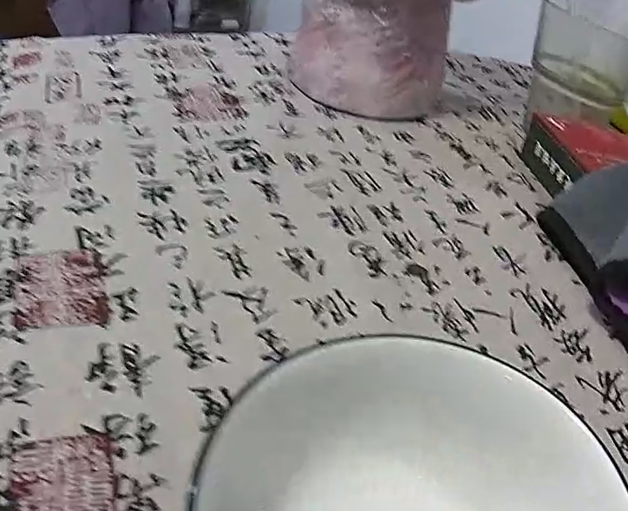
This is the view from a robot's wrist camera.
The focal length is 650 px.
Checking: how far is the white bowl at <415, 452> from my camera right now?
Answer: The distance from the camera to the white bowl at <415, 452> comes out to 17.1 centimetres.
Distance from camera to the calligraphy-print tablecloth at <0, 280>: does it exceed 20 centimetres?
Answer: yes
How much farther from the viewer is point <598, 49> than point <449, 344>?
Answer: Behind point <449, 344>, at a greater camera distance, sits point <598, 49>, by 24.5 centimetres.
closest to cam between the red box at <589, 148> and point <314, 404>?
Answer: For the red box at <589, 148> versus point <314, 404>, closer to the camera is point <314, 404>.
